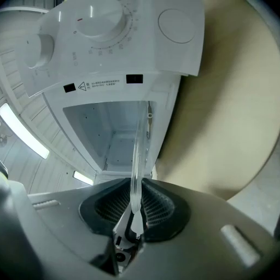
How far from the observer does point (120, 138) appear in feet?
1.601

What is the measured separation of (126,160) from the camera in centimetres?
38.2

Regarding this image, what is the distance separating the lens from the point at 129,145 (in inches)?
18.11

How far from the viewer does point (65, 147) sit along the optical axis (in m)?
2.076

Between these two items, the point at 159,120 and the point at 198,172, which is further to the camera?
the point at 159,120

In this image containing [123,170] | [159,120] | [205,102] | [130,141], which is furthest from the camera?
[130,141]

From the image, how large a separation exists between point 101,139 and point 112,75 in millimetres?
313

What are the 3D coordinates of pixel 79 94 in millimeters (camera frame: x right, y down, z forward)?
(-92, -70, 100)

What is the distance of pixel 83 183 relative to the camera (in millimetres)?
2862

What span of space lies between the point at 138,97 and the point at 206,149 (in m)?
0.115

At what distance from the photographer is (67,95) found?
97 mm

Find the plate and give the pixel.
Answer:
(138,147)

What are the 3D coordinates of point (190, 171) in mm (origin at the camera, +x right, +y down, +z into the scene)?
(82, 52, 118)

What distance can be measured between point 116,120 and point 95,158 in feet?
0.927

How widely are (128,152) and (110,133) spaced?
0.165 m

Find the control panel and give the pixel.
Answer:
(110, 38)

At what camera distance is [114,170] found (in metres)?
0.338

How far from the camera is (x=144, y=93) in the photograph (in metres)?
0.107

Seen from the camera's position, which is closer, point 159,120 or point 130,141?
point 159,120
